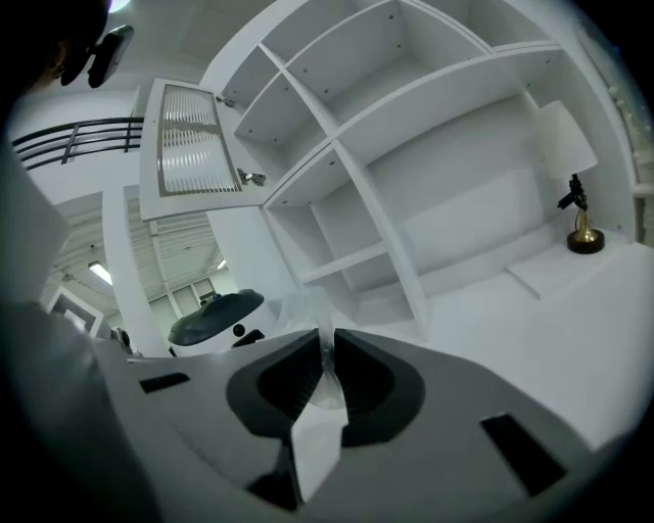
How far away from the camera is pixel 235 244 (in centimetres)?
117.0

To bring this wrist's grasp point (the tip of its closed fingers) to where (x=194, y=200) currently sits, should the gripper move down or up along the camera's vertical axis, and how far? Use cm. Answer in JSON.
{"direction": "up", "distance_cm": 18.6}

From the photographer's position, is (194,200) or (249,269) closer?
(194,200)

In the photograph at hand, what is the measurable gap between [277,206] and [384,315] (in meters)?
0.522

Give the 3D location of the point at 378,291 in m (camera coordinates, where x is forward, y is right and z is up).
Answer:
(0.609, 0.209, -0.140)

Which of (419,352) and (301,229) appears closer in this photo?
(419,352)

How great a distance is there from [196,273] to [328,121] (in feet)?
22.774

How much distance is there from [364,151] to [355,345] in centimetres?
47.5

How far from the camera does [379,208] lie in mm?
304

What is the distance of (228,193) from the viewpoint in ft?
1.182

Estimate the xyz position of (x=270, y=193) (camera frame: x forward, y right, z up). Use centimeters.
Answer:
(41.5, -16.7, 18.7)

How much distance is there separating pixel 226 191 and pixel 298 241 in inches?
10.51

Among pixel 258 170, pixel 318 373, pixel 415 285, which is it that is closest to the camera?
pixel 318 373

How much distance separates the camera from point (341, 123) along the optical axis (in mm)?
479

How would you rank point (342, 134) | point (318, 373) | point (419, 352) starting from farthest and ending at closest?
point (342, 134) → point (318, 373) → point (419, 352)

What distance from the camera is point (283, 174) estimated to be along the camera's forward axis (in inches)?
23.13

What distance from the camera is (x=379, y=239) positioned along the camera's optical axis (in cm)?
55.2

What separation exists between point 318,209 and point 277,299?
73.0 centimetres

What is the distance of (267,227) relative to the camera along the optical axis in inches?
17.95

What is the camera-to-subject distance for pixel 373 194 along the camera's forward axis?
314 mm

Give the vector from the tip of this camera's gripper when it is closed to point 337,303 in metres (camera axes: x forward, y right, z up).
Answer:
(0.448, 0.044, -0.118)

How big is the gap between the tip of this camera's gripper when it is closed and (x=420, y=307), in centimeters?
33.7

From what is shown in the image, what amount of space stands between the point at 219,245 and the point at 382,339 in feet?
5.683

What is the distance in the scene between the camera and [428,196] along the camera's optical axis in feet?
1.448

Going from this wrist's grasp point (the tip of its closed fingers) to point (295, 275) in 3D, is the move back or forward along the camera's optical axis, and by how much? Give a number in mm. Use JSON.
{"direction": "forward", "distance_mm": 348}

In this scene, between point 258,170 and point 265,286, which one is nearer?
point 258,170

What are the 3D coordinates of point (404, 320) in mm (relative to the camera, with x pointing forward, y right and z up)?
(435, 239, -196)
